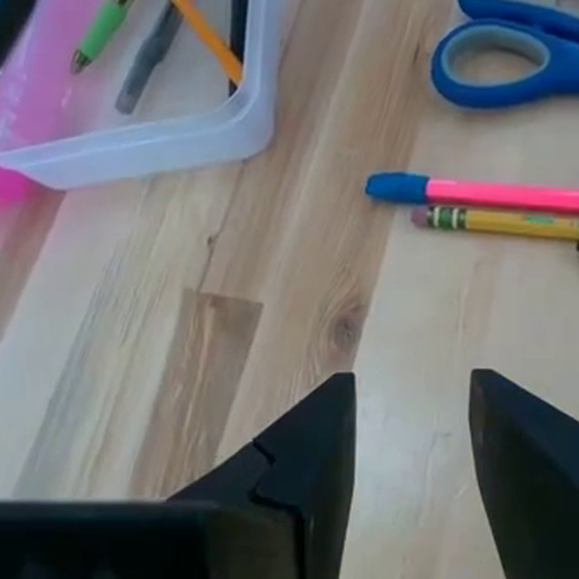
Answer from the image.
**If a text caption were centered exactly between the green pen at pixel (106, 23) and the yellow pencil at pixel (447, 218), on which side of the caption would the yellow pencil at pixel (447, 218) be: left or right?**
right

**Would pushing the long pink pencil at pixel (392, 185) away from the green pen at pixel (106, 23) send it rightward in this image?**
yes

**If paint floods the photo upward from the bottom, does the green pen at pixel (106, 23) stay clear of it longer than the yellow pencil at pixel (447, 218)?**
yes

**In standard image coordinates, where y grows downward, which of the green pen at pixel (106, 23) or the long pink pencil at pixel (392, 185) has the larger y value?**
the long pink pencil

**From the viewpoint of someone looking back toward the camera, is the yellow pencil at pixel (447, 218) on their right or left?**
left

